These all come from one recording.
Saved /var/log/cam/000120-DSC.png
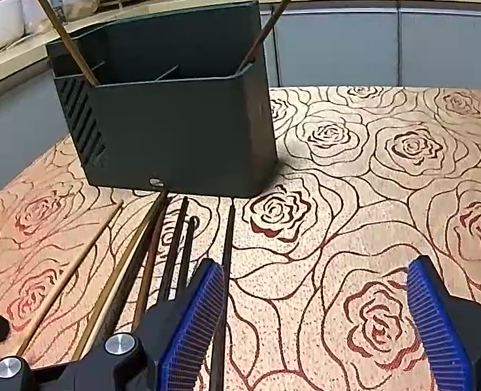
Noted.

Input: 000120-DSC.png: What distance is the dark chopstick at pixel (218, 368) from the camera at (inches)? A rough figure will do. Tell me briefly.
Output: Roughly 9 in from the viewpoint.
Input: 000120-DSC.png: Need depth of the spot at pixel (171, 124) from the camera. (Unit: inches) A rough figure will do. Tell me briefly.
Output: Roughly 14 in from the viewpoint.
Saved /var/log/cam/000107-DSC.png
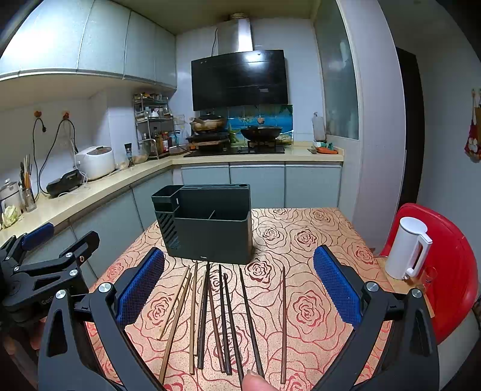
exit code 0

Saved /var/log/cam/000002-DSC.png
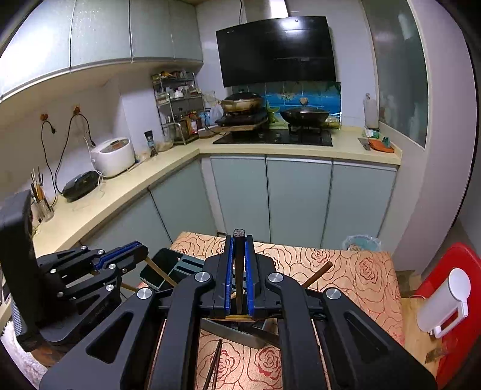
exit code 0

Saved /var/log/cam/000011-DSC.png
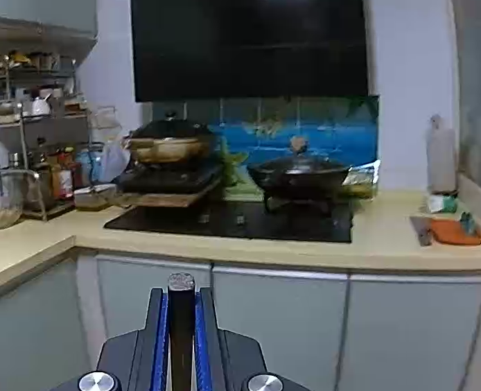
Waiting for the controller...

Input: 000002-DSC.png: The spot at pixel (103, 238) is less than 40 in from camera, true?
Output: Yes
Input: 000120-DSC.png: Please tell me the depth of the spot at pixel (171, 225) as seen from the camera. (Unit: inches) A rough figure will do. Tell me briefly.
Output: About 14 in.
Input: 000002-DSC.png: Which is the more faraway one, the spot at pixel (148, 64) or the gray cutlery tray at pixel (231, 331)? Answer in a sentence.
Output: The spot at pixel (148, 64) lies farther out.
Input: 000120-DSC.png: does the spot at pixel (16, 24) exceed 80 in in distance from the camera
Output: No
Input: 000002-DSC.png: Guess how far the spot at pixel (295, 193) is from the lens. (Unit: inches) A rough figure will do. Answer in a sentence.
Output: It's roughly 41 in from the lens.
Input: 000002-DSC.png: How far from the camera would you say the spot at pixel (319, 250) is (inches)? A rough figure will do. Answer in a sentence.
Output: It's 17 in away.
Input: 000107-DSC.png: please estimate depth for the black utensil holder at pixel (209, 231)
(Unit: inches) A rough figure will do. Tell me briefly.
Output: Roughly 15 in from the viewpoint.
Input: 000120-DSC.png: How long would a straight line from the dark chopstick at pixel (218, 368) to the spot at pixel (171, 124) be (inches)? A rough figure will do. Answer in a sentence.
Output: I'd say 8 in.
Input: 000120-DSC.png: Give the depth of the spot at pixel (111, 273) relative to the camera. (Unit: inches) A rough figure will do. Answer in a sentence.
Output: I'd estimate 12 in.
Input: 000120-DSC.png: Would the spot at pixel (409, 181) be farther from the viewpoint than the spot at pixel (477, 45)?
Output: No
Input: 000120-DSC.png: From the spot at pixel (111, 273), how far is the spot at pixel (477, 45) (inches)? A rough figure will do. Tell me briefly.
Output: About 42 in.
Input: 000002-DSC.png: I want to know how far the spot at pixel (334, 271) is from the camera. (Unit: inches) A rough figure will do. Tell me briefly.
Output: 15 in from the camera.
